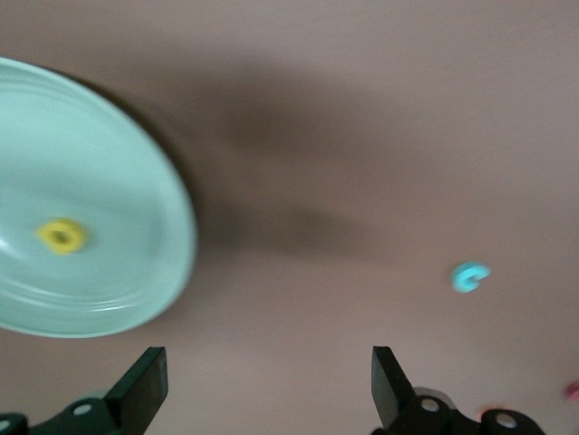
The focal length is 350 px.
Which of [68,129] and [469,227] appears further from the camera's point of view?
[469,227]

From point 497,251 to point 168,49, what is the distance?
0.915 feet

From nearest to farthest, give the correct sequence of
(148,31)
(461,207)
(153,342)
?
(148,31), (461,207), (153,342)

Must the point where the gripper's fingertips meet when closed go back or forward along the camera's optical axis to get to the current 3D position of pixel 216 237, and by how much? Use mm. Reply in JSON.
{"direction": "forward", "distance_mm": 98}

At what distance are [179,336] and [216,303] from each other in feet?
0.174

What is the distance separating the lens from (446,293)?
0.301 metres

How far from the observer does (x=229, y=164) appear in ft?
0.772

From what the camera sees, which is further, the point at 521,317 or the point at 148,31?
the point at 521,317

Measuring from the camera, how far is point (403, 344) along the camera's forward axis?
1.083 feet

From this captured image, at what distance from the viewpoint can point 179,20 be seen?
0.634ft

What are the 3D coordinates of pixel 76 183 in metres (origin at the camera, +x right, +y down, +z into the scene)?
(-0.144, -0.025, 0.233)

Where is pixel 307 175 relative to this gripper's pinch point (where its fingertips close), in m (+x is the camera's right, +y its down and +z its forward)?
(0.021, -0.094, 0.078)

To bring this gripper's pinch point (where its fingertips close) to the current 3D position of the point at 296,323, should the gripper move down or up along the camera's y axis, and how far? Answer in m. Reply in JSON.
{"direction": "down", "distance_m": 0.028}

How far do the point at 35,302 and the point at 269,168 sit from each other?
209mm

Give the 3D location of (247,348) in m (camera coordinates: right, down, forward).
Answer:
(-0.041, 0.117, 0.322)

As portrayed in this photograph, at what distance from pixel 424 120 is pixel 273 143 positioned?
0.100 meters

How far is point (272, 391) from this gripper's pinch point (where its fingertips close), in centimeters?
22.2

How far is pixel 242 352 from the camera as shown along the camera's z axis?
1.067 feet

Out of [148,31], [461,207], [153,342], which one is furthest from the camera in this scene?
[153,342]

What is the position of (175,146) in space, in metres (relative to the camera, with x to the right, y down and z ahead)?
(-0.076, -0.049, 0.227)

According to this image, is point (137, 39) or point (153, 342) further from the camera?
point (153, 342)

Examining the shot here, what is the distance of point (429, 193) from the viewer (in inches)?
9.97

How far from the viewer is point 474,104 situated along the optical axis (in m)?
0.224

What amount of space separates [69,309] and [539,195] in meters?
0.369

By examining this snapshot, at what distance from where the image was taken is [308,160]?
0.777 feet

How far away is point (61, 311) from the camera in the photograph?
0.270 meters

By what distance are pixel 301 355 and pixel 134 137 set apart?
239 millimetres
